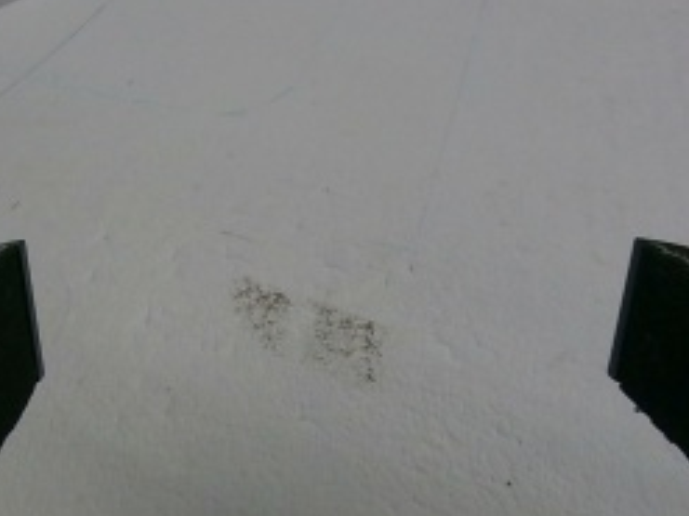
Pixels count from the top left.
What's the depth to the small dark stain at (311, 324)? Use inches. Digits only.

7.5

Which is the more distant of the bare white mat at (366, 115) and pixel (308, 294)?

bare white mat at (366, 115)

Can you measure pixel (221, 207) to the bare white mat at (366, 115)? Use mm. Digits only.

80

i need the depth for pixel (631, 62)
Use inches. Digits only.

11.7

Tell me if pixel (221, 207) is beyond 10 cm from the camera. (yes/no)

yes

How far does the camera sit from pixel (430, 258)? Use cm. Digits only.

21.2

